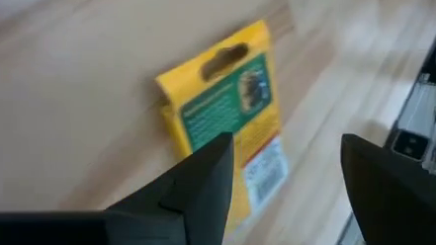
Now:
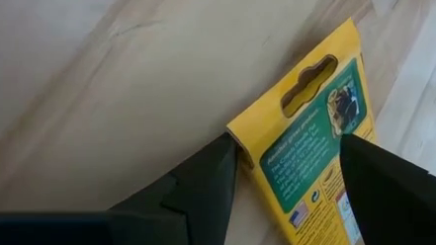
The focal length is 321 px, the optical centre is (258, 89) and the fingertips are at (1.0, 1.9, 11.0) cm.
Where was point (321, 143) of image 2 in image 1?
[232, 113]
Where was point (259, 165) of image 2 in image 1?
[177, 115]
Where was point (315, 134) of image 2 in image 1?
[227, 104]
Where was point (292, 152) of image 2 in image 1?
[206, 113]
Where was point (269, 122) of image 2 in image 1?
[188, 82]
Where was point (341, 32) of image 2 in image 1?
[256, 27]
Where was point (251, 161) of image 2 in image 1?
[172, 111]
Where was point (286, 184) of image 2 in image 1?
[198, 138]
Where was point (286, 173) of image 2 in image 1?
[200, 129]
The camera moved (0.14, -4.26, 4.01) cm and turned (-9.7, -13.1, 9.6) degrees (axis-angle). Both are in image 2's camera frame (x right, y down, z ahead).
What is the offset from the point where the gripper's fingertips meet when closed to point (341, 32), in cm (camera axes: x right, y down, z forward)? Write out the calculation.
Same point in image 1: (256, 27)
Lens distortion: small
Corrected for the turn = (256, 27) rotated by (9.7, 13.1, -9.6) degrees = (316, -39)
Shift in y = -39 - 32 = -71 px
Pixels from centre = -39 - 89 = -128 px
Depth = (focal length × move down - pixels from centre × move ahead) / shift = (321 × (-4.26) - (-128) × 4.01) / (-71) = (-1367.46 - (-513.28)) / (-71) = -854.18 / (-71) = 12.0 cm
Right of the camera = (x - centre x) × depth / focal length = (341 - 258) × 12.0 / 321 = 3.1 cm
Down from the camera = (y - centre y) × depth / focal length = (32 - 89) × 12.0 / 321 = -2.1 cm
Offset = (right, down, depth) - fingertips = (3.1, -2.1, 12.0) - (1.0, 1.9, 11.0) = (2.1, -4.0, 1.0) cm
If I closed now, would that point be between the fingertips? no
